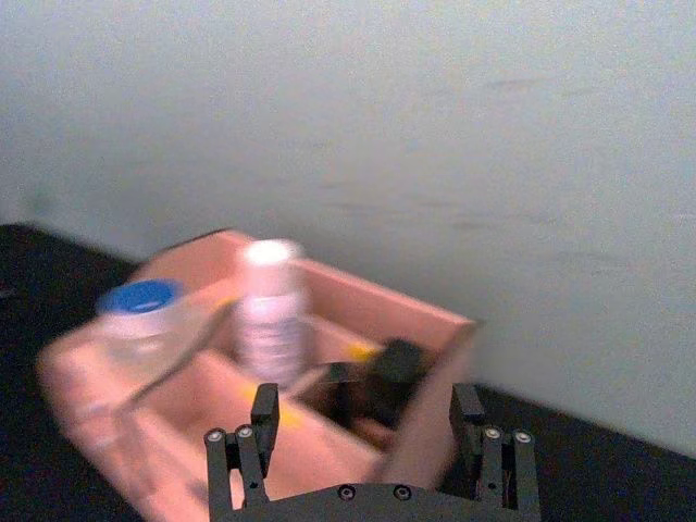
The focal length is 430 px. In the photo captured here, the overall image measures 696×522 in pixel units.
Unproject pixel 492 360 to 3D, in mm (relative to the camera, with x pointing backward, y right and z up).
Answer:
(-433, 149, -101)

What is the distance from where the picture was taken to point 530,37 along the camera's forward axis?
1.016 ft

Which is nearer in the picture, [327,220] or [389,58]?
[389,58]

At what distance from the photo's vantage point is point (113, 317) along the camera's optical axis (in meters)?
0.300

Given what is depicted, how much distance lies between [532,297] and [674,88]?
0.615 feet

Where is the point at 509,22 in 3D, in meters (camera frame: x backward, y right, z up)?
(-0.312, 0.121, 0.176)

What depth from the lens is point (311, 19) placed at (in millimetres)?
388

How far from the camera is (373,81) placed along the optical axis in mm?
382

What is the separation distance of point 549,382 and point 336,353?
22.9 centimetres

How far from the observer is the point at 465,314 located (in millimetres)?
428

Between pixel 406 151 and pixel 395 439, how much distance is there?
0.258m

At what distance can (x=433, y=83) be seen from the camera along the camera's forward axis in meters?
0.357

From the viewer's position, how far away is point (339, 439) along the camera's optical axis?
0.249 metres

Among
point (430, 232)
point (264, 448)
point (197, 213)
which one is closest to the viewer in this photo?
point (264, 448)

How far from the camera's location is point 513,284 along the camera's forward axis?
1.281ft

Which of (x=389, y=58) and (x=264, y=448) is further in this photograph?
(x=389, y=58)

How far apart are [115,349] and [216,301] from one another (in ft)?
0.328

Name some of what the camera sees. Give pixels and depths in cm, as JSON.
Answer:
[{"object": "white capped bottle", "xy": [270, 315], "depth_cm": 27.6}]
